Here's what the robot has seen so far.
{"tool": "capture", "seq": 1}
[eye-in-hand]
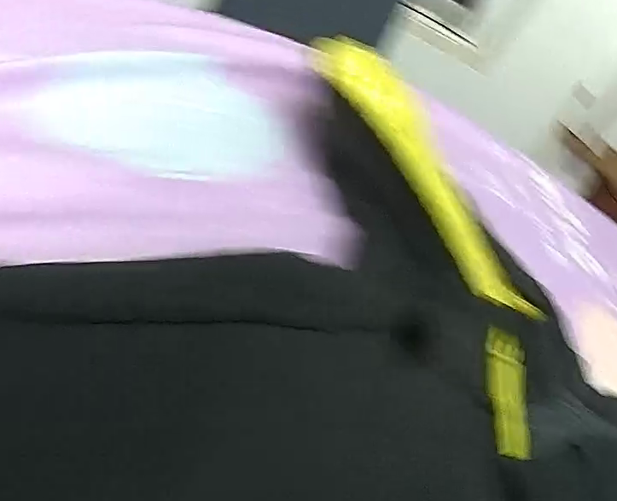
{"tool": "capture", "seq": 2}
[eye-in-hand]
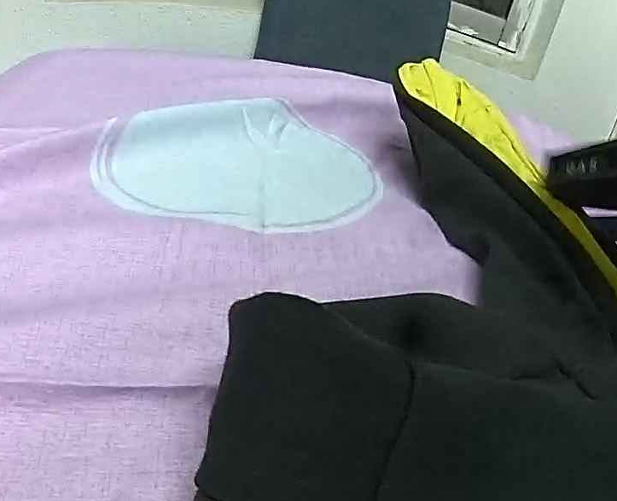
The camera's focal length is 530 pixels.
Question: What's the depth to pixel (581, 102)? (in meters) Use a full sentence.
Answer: The camera is separated from pixel (581, 102) by 1.208m.

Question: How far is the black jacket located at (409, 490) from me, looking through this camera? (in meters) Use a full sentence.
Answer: The depth at the black jacket located at (409, 490) is 0.115m.

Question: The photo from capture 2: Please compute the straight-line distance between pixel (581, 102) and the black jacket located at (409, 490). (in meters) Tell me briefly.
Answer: Straight-line distance, pixel (581, 102) to the black jacket located at (409, 490): 1.369m.

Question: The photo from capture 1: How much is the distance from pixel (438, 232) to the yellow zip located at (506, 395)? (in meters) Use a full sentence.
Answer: The estimated distance from the yellow zip located at (506, 395) to pixel (438, 232) is 0.102m.

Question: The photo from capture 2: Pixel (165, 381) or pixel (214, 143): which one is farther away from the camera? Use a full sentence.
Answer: Out of pixel (165, 381) and pixel (214, 143), the one further from the camera is pixel (214, 143).

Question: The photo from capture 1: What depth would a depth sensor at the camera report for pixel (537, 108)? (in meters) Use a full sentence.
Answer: The camera sees pixel (537, 108) at a depth of 1.331m.

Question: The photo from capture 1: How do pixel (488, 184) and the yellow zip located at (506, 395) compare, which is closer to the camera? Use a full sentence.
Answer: Of pixel (488, 184) and the yellow zip located at (506, 395), the camera is closer to the yellow zip located at (506, 395).

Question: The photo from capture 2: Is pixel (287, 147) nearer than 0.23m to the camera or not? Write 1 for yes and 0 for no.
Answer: 0

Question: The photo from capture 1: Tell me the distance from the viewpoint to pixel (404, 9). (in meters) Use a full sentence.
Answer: Along the camera's viewing axis, pixel (404, 9) is 1.220m out.

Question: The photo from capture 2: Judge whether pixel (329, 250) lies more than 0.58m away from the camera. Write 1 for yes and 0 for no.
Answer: 0

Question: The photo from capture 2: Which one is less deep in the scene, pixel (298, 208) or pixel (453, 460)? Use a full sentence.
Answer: From the camera's viewpoint, the closer of pixel (298, 208) and pixel (453, 460) is pixel (453, 460).

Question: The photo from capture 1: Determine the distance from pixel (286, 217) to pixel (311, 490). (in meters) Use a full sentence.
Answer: The estimated distance from pixel (311, 490) to pixel (286, 217) is 0.166m.

